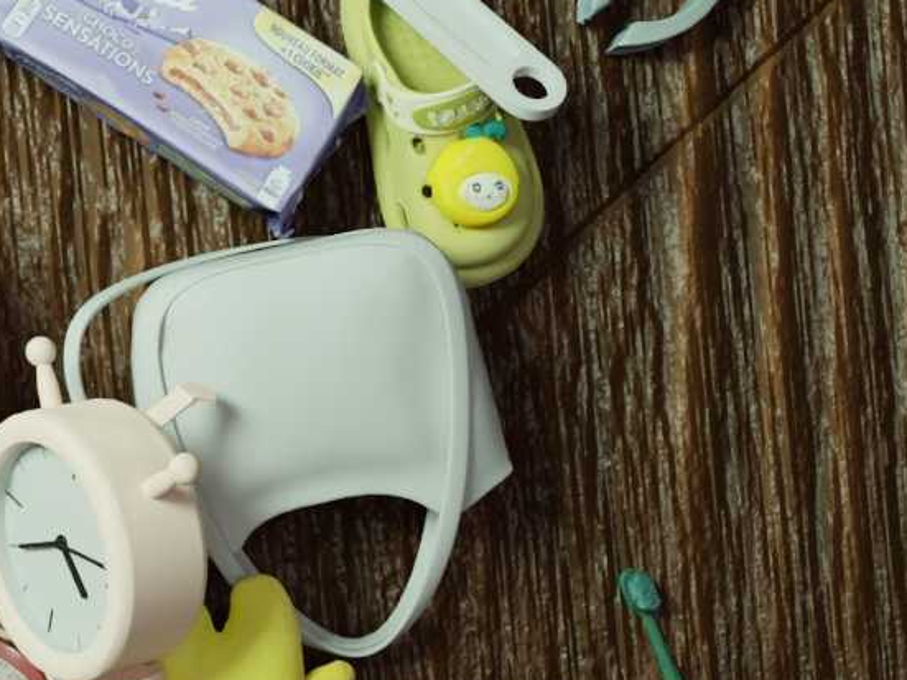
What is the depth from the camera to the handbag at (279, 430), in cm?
79.6
